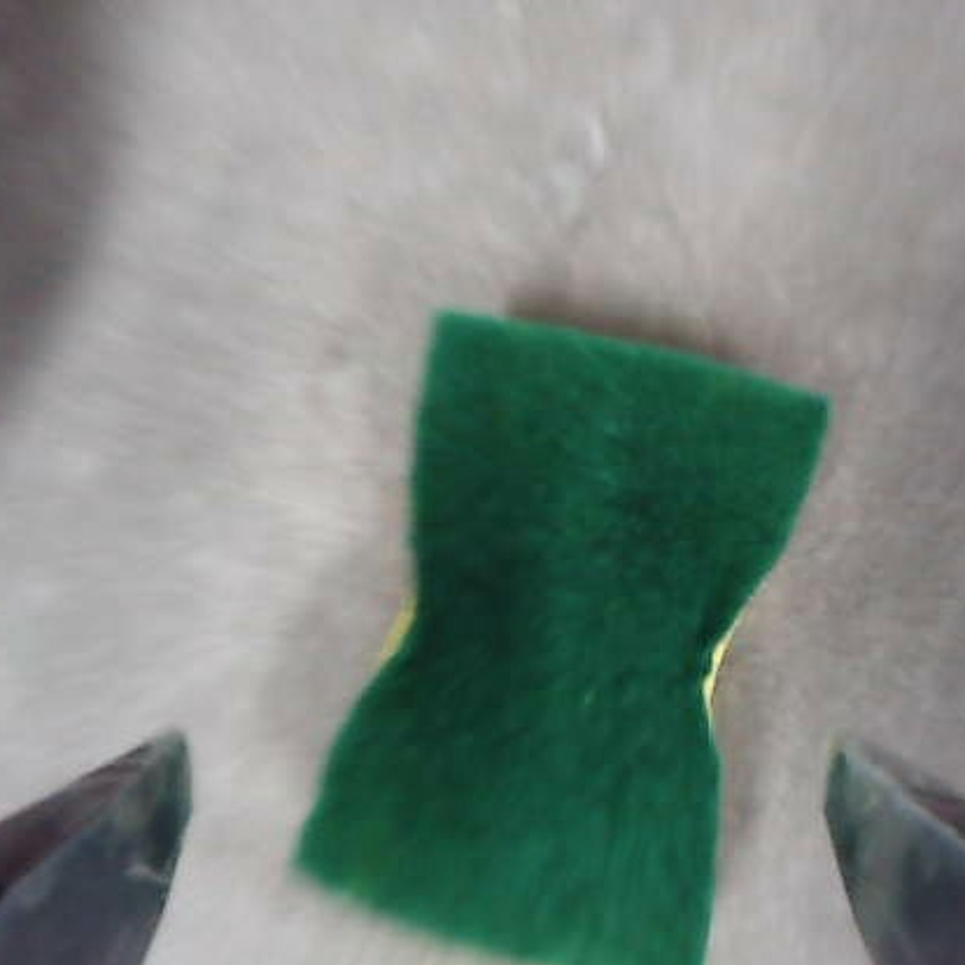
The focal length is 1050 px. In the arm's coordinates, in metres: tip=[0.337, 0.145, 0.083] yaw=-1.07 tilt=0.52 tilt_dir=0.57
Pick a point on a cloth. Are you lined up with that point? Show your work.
Cloth: pixel (576, 644)
Where the gripper would land: (515, 750)
Offset right in the picture ≈ 0.009 m
Offset up in the picture ≈ 0.017 m
Picture right, in the arm's axes = (cos(yaw), sin(yaw)) = (cos(-1.07), sin(-1.07)) = (0.480, -0.877)
Picture up, in the arm's axes = (-sin(yaw), cos(yaw)) = (0.877, 0.480)
Move = offset right × picture right + offset up × picture up = 0.009 × (0.480, -0.877) + 0.017 × (0.877, 0.480) = (0.019, 0.000) m
Goal = tip + move = (0.337, 0.145) + (0.019, 0.000) = (0.356, 0.145) m
Distance to move = √(0.019² + 0.000²) = 0.019 m
Lined up (within 0.02 m)? 0.019 < 0.02, so yes
